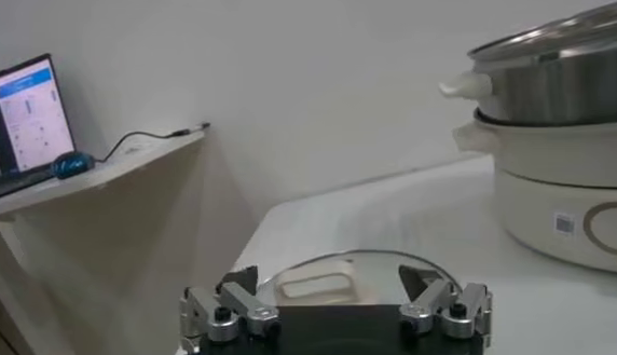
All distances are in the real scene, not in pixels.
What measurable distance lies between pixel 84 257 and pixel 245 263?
0.596m

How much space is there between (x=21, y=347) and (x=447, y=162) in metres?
1.174

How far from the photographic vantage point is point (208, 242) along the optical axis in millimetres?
869

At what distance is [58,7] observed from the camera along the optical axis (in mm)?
747

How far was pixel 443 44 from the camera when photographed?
67.9cm

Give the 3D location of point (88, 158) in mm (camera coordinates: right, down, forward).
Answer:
(-351, -31, 565)

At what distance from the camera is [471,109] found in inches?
27.86

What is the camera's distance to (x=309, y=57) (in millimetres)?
717

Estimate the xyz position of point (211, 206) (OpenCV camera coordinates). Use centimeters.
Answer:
(-22.9, 6.9, 84.1)

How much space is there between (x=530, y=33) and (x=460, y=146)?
20.4cm

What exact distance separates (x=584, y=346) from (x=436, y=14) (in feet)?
1.936

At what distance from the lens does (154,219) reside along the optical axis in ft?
2.838

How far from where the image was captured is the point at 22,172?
0.764 meters

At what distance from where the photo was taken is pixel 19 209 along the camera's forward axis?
20.15 inches

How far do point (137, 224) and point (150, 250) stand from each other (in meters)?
0.074

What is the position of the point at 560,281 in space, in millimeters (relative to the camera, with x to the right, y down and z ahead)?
(236, 97, 327)

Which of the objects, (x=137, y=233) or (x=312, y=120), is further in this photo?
(x=137, y=233)

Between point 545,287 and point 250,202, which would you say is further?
point 250,202

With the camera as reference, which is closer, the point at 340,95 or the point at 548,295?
the point at 548,295

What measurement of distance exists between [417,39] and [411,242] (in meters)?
0.407

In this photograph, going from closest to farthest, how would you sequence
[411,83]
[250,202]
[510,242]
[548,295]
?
1. [548,295]
2. [510,242]
3. [411,83]
4. [250,202]

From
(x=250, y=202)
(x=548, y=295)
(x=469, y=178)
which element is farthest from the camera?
(x=250, y=202)

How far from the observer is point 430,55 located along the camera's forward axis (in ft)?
2.257
